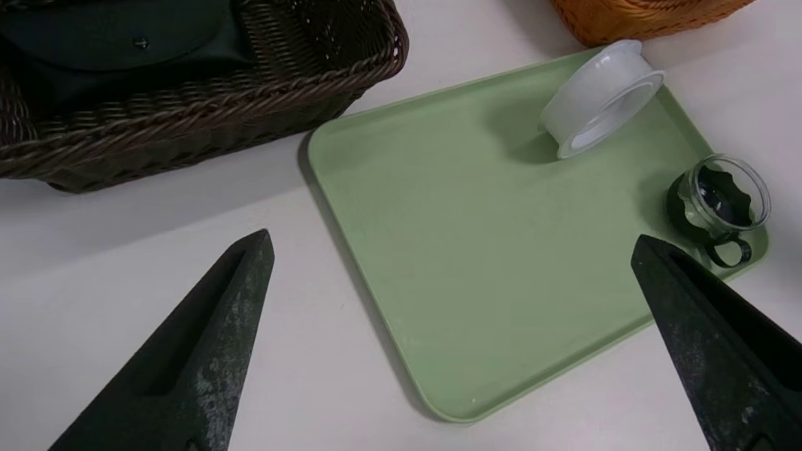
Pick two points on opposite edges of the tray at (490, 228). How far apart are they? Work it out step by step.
True span: about 27.0 cm
Edges: (475, 82), (601, 349)
Span in the image = sqrt((601 - 475)^2 + (349 - 82)^2) = 295 px
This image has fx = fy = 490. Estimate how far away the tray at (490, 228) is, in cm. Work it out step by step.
Distance = focal length * true span / span in the image = 490 * 27.0 / 295 = 44.8 cm
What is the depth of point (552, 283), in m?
0.407
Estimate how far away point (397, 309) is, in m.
0.373
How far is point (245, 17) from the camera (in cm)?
43.0
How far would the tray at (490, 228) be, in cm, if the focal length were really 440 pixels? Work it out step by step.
Distance = focal length * true span / span in the image = 440 * 27.0 / 295 = 40.3 cm
